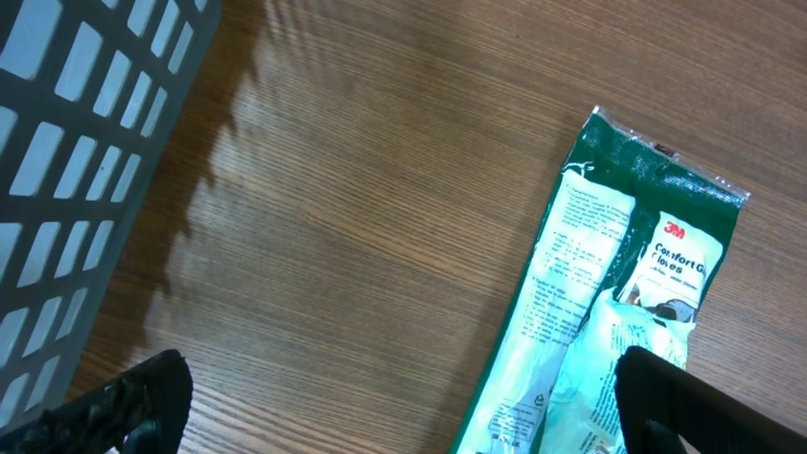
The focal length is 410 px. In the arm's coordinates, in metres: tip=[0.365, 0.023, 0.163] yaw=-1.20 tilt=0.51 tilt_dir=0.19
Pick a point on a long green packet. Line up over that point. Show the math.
Long green packet: at (634, 194)
Going straight down, the gripper lands at: (375, 290)
Error right in the picture ≈ 0.177 m
Error up in the picture ≈ 0.065 m
Picture right, in the arm's axes = (cos(yaw), sin(yaw)) = (cos(-1.20), sin(-1.20)) = (0.362, -0.932)
Picture up, in the arm's axes = (-sin(yaw), cos(yaw)) = (0.932, 0.362)
Move = error right * picture right + error up * picture up = 0.177 * (0.362, -0.932) + 0.065 * (0.932, 0.362) = (0.125, -0.141) m
New position = tip + move = (0.365, 0.023) + (0.125, -0.141) = (0.490, -0.118) m
Length of the move = sqrt(0.125^2 + (-0.141)^2) = 0.188 m
Lined up before moving (within 0.02 m)? 0.188 >= 0.02, so no
